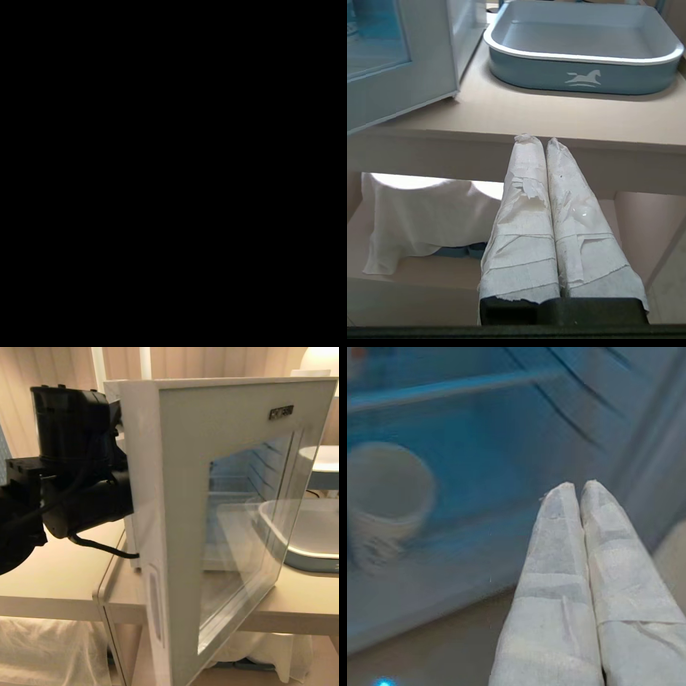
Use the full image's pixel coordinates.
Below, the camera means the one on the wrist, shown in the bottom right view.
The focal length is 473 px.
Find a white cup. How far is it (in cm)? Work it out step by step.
Pixel: (385, 504)
Edge pixels: (373, 442), (402, 551)
Size in the image = √((402 − 373)² + (551 − 442)²) = 113 px
Physical size ≈ 9.0 cm
Depth = focal length × physical size ÷ size in the image = 473 × 9.0 ÷ 113 = 37.7 cm
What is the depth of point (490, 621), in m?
0.478
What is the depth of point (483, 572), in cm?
45.4
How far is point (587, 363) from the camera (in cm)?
37.0
